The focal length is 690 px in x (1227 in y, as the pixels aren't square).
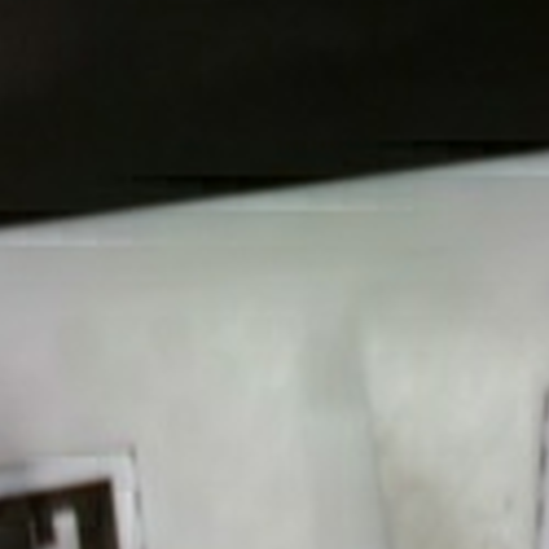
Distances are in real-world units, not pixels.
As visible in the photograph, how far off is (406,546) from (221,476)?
24 millimetres

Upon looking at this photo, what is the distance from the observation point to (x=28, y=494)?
8.5cm

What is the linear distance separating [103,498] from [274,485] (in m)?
0.02

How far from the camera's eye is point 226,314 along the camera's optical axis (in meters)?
0.08

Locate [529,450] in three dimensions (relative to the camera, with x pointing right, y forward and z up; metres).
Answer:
(0.031, 0.086, -0.012)

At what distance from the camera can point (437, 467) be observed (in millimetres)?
86

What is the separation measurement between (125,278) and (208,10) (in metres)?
0.02

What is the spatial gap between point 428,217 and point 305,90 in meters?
0.02

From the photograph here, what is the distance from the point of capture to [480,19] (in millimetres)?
83

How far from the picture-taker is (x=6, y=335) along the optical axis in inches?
3.17

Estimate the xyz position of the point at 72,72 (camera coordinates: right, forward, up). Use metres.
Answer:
(-0.024, 0.083, 0.014)

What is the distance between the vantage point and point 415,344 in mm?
83

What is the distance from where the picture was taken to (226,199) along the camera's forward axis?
87 millimetres

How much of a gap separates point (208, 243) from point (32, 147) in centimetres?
2.3

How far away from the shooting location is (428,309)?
0.268 feet

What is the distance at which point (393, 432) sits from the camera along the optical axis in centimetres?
8.5

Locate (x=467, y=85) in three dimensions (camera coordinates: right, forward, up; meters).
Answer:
(0.024, 0.086, 0.013)
